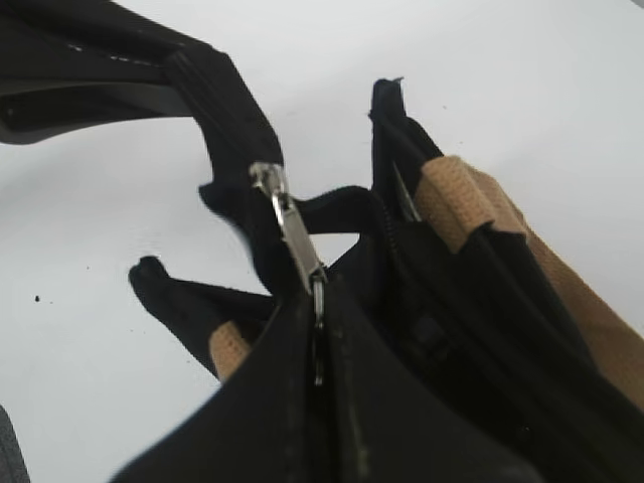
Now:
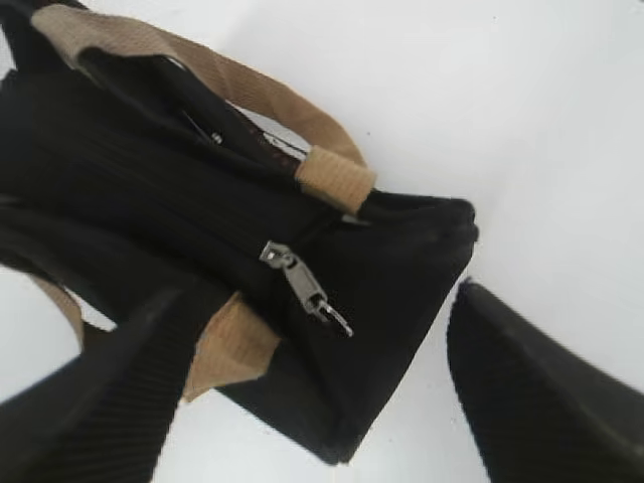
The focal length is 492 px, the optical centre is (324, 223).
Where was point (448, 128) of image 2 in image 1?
out of view
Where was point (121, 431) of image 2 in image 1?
on the gripper
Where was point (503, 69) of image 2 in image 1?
out of view
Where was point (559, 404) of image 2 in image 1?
on the gripper
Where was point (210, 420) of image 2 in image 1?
out of view
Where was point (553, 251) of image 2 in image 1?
out of view
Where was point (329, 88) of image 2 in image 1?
[554, 241]
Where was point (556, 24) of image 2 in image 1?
out of view
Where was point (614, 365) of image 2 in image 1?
out of view
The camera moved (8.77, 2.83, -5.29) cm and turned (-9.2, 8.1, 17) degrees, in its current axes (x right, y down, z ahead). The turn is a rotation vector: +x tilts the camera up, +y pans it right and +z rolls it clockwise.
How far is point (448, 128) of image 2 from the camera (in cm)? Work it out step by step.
Same point in image 1: out of view, so can't triangulate
Depth ≈ 35.5 cm
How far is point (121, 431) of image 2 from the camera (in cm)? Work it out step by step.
Same point in image 1: it moves with the camera, so can't triangulate
Depth ≈ 8.4 cm
